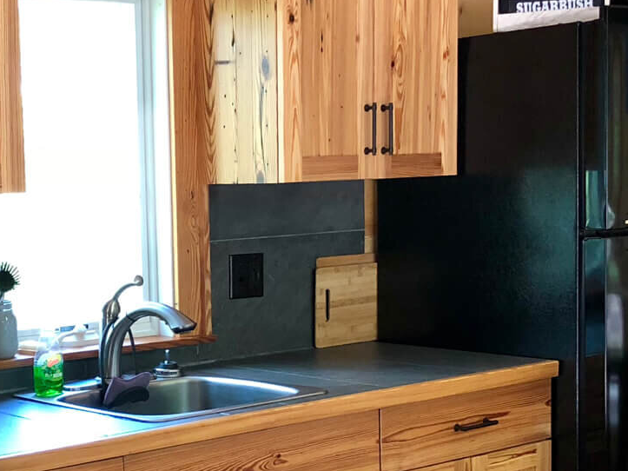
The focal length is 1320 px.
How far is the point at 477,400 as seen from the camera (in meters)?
3.11

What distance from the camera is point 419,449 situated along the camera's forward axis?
2986 mm

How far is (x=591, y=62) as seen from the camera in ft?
10.4

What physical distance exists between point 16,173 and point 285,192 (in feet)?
3.45

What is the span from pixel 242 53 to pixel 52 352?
84cm

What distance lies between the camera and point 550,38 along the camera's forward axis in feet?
10.6

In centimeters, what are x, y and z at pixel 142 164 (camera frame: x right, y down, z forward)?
(-42, -17, 325)

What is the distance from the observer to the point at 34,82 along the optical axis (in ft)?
9.93

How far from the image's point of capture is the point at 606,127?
317cm

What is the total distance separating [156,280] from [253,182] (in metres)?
0.37

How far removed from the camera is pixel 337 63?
3146mm

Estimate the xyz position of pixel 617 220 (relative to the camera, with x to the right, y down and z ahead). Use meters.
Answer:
(0.70, -0.03, 3.21)

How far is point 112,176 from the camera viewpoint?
126 inches

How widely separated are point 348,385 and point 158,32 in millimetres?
981

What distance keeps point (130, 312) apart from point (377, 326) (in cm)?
99

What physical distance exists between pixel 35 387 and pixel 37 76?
0.72 metres

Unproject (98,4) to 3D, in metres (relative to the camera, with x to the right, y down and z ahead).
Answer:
(-0.51, -0.55, 3.15)

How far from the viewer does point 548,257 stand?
128 inches
